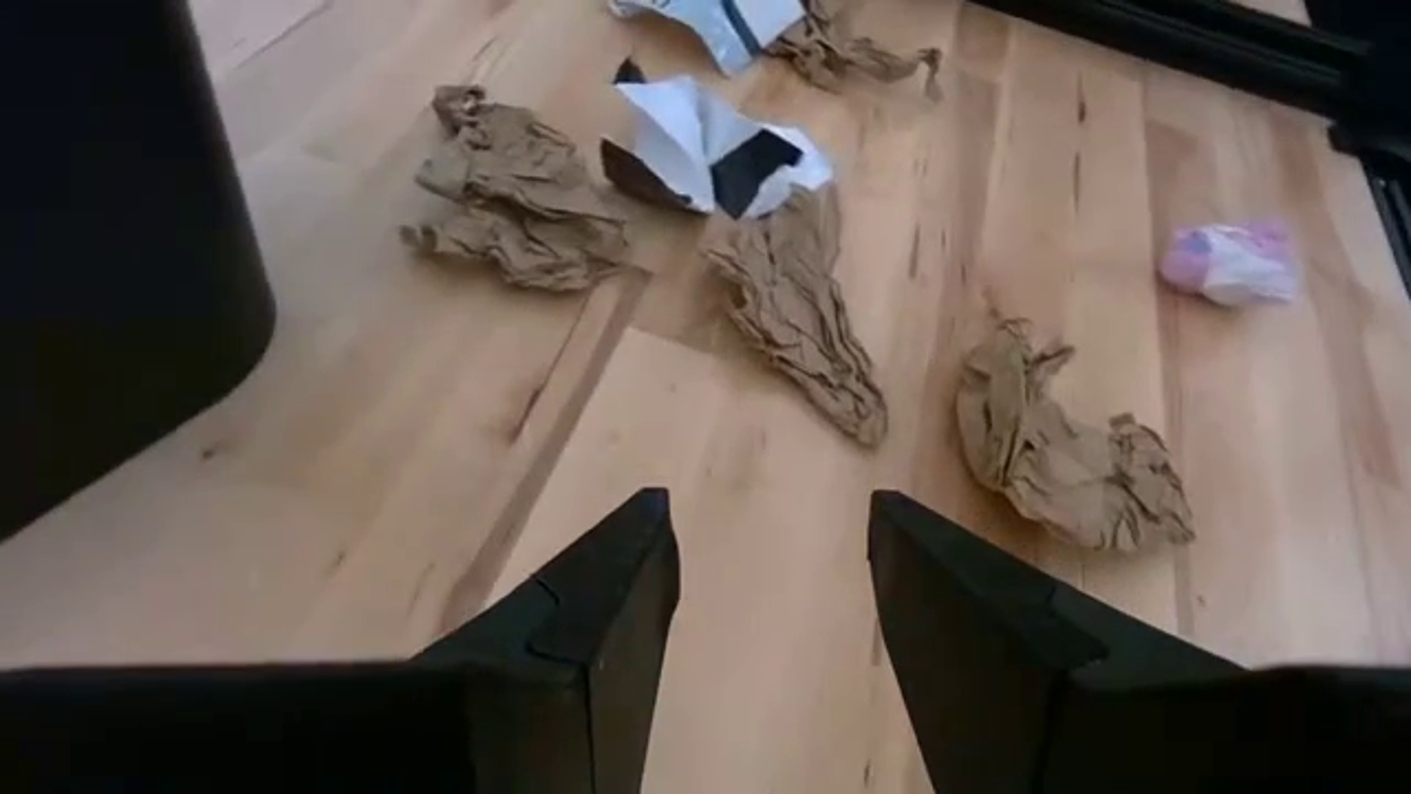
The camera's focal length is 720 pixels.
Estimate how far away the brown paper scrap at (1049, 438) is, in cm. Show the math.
True size ≈ 9.3 cm
Edges: (966, 356), (1152, 541)
Size in the image = √((1152 − 966)² + (541 − 356)²) = 262 px
Depth = focal length × true size / size in the image = 720 × 9.3 / 262 = 25.6 cm
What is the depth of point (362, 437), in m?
0.238
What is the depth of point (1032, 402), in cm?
25.4
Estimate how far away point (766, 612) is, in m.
0.228
